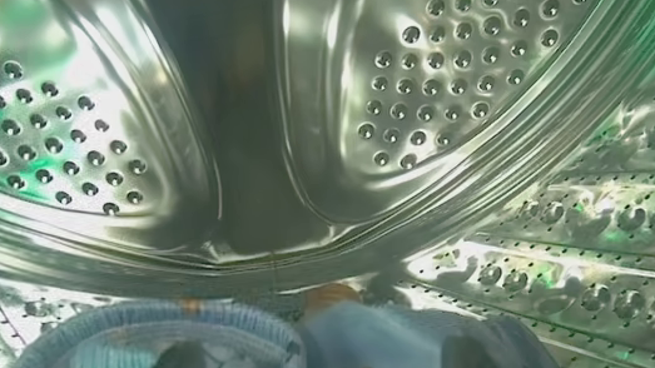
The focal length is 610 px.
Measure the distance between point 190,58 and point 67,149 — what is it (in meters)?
0.09

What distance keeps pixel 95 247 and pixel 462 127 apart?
8.97 inches

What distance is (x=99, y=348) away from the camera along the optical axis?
0.534 ft

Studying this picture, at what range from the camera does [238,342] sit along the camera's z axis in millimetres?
171

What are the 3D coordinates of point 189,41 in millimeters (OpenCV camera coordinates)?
(-66, -67, 310)

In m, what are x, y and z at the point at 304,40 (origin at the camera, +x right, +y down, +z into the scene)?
(-0.011, -0.070, 0.321)

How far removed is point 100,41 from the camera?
312 mm

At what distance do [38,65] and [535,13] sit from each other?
0.25 metres

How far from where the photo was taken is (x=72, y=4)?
300mm

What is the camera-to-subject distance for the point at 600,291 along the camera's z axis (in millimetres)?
276

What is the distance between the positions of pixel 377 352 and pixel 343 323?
0.01 meters

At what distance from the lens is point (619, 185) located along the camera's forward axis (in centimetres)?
30.0

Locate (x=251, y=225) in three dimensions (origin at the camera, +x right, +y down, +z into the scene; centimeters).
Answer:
(-4.7, 2.7, 38.2)

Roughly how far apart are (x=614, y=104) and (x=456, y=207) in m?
0.10

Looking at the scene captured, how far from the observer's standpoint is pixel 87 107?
0.33 metres

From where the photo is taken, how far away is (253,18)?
12.10 inches

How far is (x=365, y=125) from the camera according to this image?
35.9cm

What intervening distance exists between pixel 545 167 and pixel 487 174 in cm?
3.2
